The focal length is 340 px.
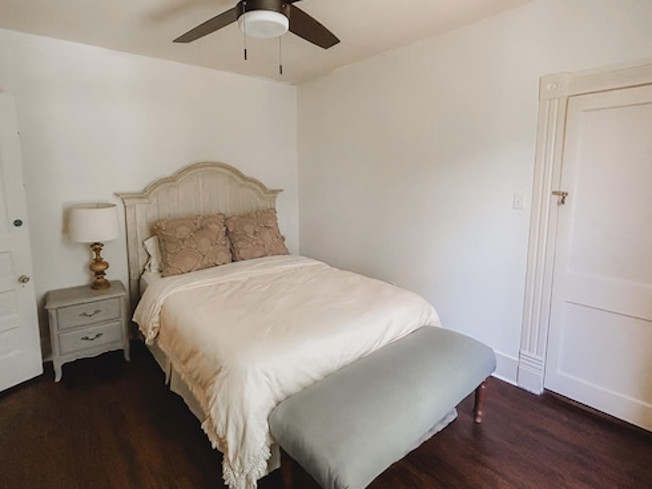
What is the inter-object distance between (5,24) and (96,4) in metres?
0.79

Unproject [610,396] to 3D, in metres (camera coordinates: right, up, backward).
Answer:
(1.63, -0.86, -2.16)

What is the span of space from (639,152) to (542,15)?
3.20ft

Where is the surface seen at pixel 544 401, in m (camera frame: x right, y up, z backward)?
(1.37, -0.98, -2.33)

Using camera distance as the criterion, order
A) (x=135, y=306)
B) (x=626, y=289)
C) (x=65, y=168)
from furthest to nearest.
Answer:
(x=135, y=306)
(x=65, y=168)
(x=626, y=289)

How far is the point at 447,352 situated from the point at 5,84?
3314 mm

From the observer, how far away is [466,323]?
106 inches

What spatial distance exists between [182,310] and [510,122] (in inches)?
95.0

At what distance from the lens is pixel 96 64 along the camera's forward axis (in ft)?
7.96

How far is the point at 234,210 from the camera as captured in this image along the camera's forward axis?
11.2 feet

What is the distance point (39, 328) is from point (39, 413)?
65cm

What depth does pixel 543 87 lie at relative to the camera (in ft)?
6.85

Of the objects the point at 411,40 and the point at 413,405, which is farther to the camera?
the point at 411,40

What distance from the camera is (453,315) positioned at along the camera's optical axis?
276cm

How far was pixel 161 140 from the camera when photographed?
2861 mm

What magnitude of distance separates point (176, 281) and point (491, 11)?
2812 millimetres

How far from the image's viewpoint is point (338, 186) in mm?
3475

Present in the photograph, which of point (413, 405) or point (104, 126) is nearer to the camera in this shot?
point (413, 405)

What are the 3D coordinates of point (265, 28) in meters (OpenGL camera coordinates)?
(-0.26, 0.93, -1.35)

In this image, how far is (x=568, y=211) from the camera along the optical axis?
2.13 m

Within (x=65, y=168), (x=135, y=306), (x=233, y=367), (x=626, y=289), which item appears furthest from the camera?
(x=135, y=306)

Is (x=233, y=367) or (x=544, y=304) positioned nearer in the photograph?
(x=233, y=367)

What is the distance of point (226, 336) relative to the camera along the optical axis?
1.67m
